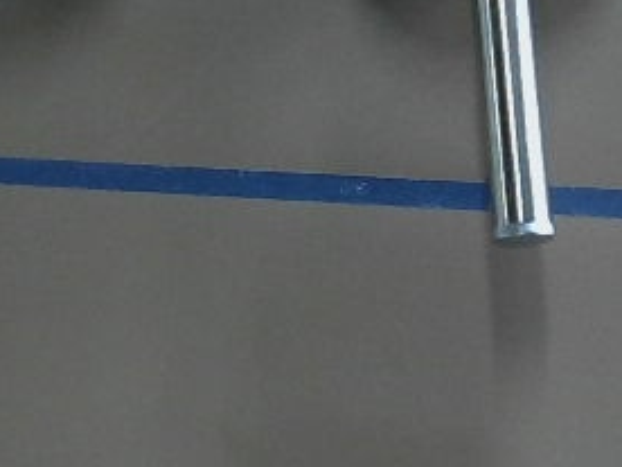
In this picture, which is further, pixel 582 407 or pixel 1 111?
pixel 1 111

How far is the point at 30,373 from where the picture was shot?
390 mm

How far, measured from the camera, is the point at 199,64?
1.262ft

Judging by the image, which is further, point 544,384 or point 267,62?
point 267,62

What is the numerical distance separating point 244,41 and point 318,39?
1.06 inches

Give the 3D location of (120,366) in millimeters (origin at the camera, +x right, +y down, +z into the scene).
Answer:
(-67, 48, 383)

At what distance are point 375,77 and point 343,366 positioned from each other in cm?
10.2

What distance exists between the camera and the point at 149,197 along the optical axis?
38.5 centimetres

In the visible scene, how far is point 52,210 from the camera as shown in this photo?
0.393 m

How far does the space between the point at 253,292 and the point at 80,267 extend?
0.065m

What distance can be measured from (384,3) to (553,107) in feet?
0.231

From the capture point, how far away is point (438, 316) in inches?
14.08

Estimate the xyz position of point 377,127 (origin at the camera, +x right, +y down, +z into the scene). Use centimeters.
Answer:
(2.3, -3.7, 36.8)

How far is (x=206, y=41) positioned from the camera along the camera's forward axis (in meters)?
0.385

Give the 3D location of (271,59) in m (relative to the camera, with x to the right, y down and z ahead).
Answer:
(-0.014, -0.062, 0.379)

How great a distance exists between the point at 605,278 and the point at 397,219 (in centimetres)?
7.5

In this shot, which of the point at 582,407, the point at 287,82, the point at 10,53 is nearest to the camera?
the point at 582,407

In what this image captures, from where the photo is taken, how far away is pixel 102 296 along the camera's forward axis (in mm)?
386

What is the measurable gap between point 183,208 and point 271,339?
57mm

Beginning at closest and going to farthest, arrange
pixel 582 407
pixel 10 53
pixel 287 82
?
pixel 582 407, pixel 287 82, pixel 10 53

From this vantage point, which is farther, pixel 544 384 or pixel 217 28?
pixel 217 28

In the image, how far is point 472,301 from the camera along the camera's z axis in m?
0.355

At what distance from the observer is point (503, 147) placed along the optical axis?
1.001 ft
